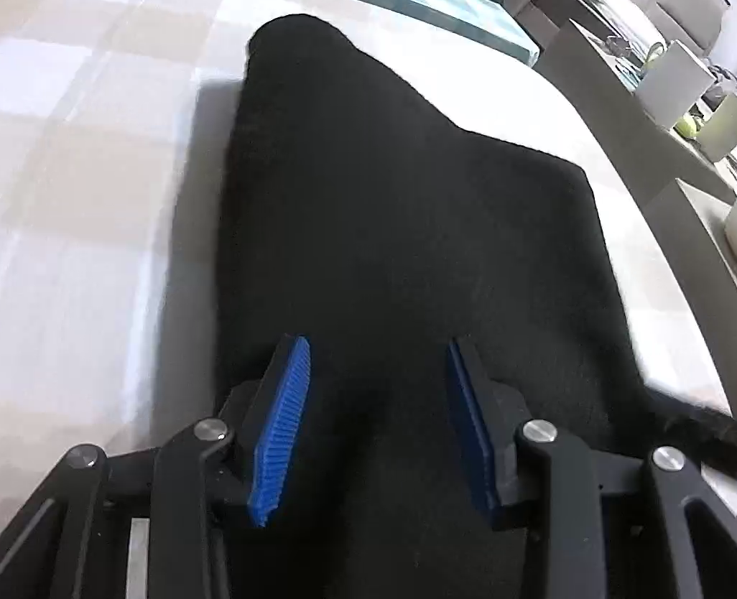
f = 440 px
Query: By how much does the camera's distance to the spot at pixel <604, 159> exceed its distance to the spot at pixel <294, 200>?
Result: About 0.327 m.
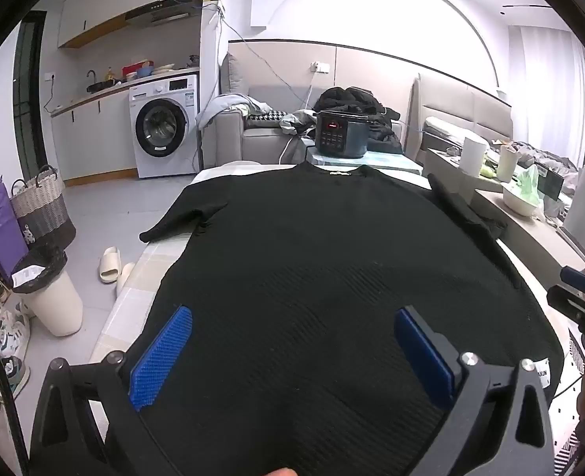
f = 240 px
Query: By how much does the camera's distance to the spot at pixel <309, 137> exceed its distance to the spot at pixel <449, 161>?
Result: About 0.856 m.
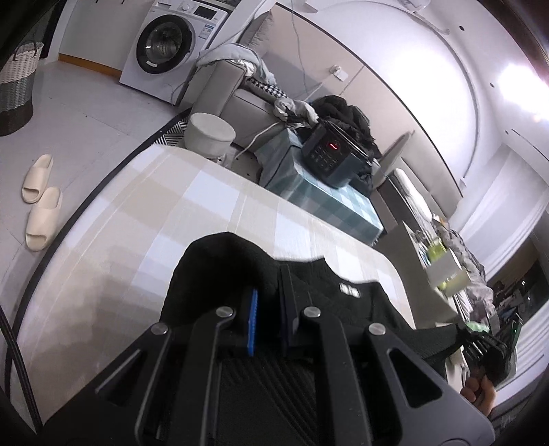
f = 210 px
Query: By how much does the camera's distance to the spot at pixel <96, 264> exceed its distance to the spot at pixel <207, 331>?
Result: About 0.100 m.
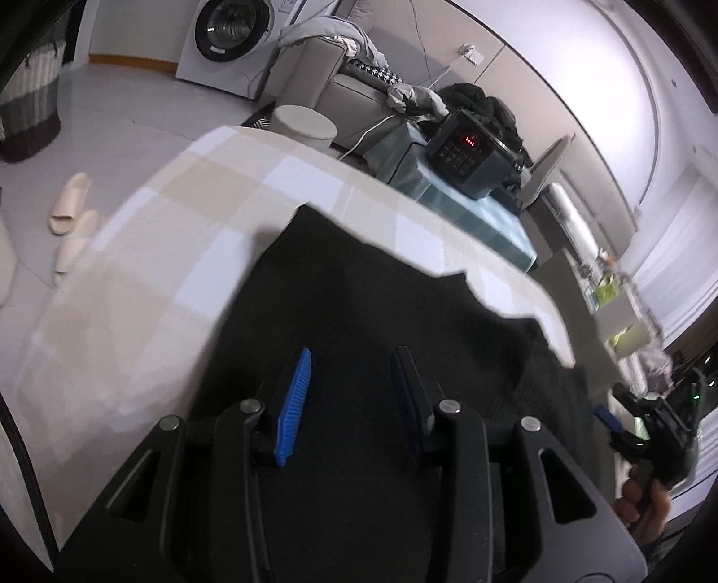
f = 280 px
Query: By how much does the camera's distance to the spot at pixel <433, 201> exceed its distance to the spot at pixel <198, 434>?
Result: About 0.803 m.
